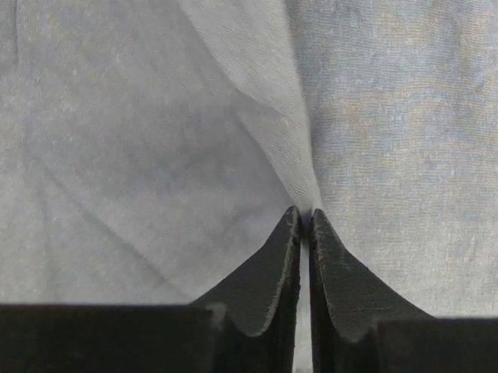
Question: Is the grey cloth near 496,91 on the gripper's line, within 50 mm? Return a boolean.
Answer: false

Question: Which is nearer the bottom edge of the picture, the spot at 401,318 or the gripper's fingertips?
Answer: the spot at 401,318

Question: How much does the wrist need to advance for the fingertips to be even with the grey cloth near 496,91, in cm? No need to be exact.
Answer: around 6 cm

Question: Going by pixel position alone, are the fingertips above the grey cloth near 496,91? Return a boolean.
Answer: false

